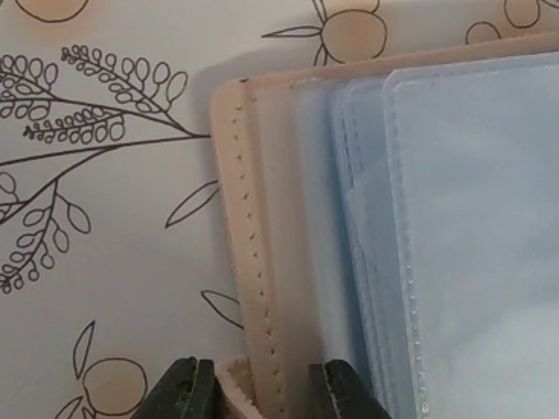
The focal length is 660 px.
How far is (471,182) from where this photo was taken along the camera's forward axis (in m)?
0.095

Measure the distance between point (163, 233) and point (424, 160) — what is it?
0.131 feet

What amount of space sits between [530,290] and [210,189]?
1.93 inches

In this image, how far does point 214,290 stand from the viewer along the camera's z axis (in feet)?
0.336

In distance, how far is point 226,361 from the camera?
0.336ft

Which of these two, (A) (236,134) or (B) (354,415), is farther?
(A) (236,134)

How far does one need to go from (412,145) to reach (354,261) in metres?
0.019

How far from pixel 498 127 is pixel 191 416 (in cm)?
5.7

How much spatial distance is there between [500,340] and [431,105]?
3.5cm

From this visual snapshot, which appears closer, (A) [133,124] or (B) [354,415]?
(B) [354,415]

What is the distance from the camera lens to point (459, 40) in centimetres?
10.9

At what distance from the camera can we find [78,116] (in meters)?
0.097

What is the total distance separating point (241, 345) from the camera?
0.340ft

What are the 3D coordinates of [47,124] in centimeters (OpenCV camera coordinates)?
(-3.5, -1.3, 9.6)

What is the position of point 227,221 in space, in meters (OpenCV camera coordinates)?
(-0.008, 0.002, 0.101)

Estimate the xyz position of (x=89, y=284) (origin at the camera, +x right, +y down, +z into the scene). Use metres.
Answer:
(-0.029, 0.011, 0.099)

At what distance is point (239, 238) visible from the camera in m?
0.101

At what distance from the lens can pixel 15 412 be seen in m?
0.097

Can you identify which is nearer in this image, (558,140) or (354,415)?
(354,415)

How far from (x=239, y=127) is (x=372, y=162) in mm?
21

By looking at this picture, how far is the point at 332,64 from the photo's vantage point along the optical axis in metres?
0.105
